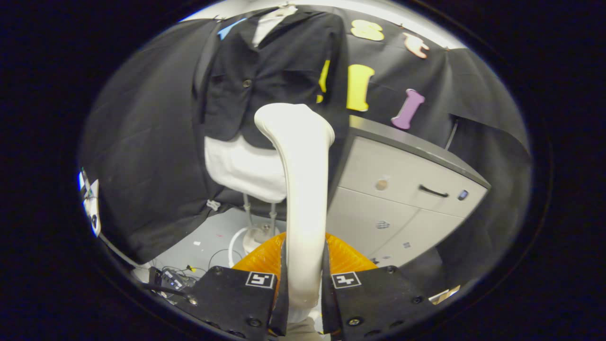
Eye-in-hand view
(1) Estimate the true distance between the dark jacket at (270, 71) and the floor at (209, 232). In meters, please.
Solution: 1.522 metres
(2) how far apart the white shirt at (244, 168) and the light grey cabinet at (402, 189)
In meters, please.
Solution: 0.433 metres
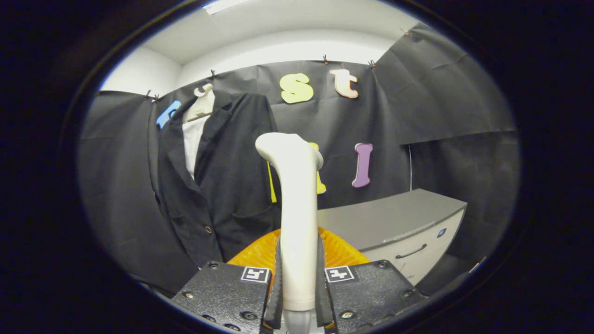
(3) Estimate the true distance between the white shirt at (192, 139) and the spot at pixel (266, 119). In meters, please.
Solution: 0.223 metres
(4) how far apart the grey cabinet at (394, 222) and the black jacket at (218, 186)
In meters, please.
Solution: 0.495 metres
